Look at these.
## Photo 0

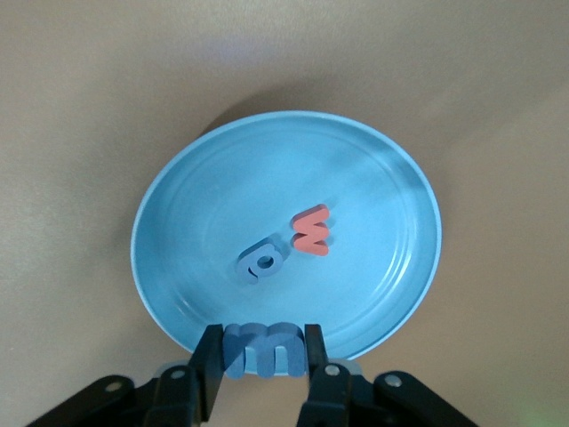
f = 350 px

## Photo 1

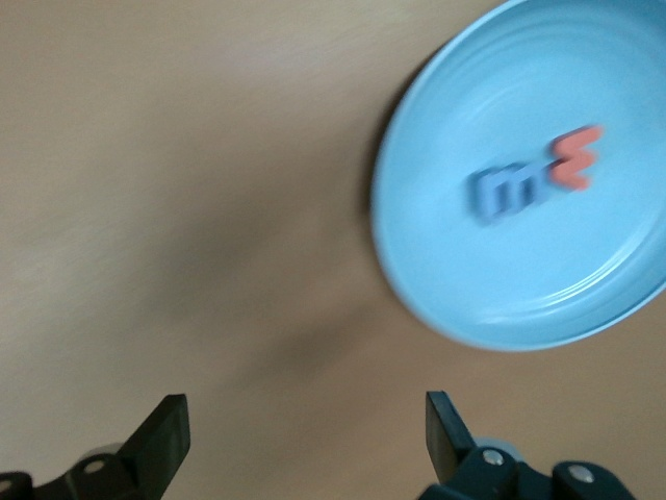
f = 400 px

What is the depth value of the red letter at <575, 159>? The depth of the red letter at <575, 159> is 223 mm.
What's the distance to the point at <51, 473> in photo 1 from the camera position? The point at <51, 473> in photo 1 appears at a camera distance of 286 mm.
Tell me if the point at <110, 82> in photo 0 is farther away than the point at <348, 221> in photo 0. Nope
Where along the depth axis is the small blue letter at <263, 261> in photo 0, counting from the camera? The range from the camera to the small blue letter at <263, 261> in photo 0 is 238 mm.
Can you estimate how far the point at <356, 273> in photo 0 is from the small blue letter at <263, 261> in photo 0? The estimated distance from the point at <356, 273> in photo 0 to the small blue letter at <263, 261> in photo 0 is 68 mm.
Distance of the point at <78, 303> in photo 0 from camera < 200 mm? Nope
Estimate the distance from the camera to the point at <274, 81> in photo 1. Looking through the camera, the point at <274, 81> in photo 1 is about 205 mm away.
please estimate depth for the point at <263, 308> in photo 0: The distance between the lens and the point at <263, 308> in photo 0 is 257 mm.
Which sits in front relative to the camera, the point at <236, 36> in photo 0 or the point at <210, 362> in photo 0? For the point at <236, 36> in photo 0 versus the point at <210, 362> in photo 0, closer to the camera is the point at <210, 362> in photo 0.
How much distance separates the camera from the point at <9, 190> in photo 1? The estimated depth of the point at <9, 190> in photo 1 from the camera is 213 mm.
